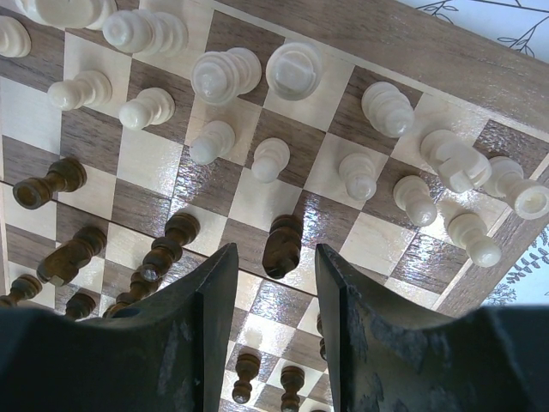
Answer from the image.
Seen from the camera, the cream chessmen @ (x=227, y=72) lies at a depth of 10.1 centimetres.
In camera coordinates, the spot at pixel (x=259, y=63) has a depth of 13.9 centimetres.
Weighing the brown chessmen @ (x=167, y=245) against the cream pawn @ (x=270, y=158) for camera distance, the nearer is the cream pawn.
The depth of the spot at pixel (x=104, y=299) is 21.5 centimetres.
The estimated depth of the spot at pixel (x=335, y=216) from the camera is 16.9 centimetres.
